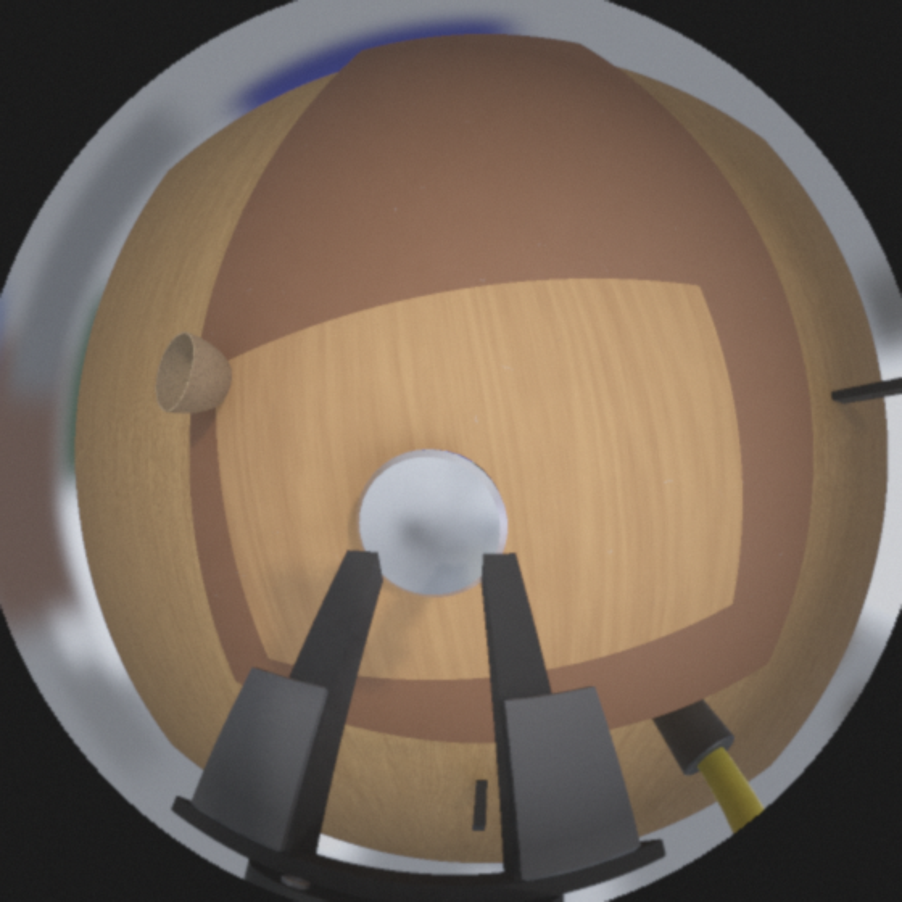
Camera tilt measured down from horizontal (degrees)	84 deg
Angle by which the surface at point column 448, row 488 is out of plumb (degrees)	90 deg
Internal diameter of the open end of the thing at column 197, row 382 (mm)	63 mm
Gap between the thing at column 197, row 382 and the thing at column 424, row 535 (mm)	160 mm
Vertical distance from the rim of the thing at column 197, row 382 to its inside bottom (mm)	50 mm
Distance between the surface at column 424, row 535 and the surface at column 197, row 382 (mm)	203 mm
